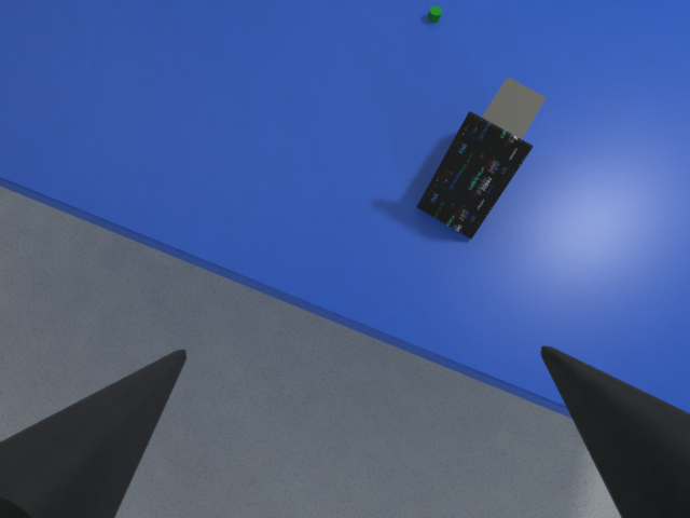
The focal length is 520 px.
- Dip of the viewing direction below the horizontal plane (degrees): 68
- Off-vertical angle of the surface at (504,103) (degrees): 90
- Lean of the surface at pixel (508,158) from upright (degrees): 31
